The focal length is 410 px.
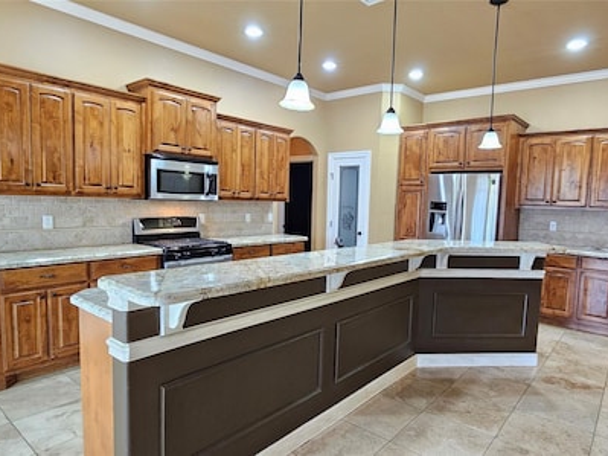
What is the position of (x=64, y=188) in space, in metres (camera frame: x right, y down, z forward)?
(-1.96, -0.33, 3.48)

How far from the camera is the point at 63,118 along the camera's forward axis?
3.41 meters

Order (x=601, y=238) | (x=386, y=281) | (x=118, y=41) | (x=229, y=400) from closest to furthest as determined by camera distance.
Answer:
(x=229, y=400)
(x=386, y=281)
(x=118, y=41)
(x=601, y=238)

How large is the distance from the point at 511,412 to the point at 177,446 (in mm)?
2140

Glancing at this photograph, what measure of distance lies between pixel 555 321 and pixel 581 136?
2123 millimetres

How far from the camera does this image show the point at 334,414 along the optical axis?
253 cm

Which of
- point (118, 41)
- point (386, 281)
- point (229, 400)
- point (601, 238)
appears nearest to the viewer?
point (229, 400)

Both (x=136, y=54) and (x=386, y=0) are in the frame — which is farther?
(x=136, y=54)

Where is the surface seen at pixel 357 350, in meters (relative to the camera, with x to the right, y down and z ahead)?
(0.36, 0.80, 2.70)

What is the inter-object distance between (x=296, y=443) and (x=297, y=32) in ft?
11.5

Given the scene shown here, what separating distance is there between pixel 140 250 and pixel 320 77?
321 centimetres

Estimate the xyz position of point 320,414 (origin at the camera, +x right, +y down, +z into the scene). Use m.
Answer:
(0.11, 1.11, 2.45)

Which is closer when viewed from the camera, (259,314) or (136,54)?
(259,314)

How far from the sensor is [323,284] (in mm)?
2315

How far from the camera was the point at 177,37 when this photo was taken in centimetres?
429

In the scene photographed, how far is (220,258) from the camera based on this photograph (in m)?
4.20

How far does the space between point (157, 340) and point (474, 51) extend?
4158 millimetres

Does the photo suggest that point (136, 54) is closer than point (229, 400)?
No

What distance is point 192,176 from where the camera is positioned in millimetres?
4230

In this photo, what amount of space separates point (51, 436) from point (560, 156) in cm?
538

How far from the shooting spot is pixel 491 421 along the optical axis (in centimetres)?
256

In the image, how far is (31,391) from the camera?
9.85 feet

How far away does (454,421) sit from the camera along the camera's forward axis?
2.56m
